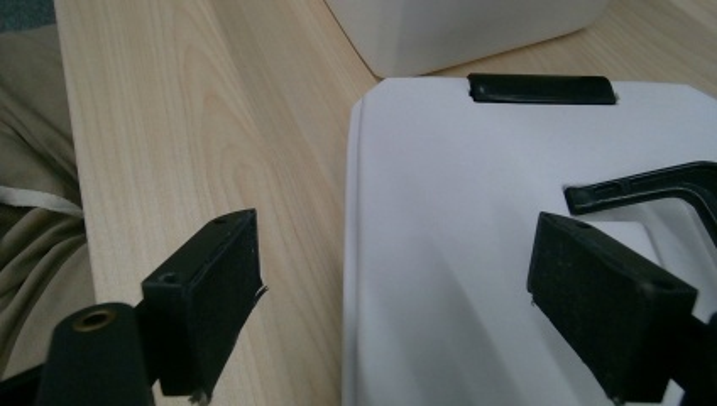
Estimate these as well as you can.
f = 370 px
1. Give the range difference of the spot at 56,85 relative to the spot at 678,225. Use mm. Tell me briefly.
151 millimeters farther.
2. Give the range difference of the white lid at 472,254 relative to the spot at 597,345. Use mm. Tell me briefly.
60 millimeters farther.
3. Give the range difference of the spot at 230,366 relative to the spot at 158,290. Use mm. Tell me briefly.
76 millimeters farther.
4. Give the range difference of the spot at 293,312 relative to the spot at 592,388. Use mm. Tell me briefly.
57 millimeters farther.
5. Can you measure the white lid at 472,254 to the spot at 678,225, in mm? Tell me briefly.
~87 millimeters
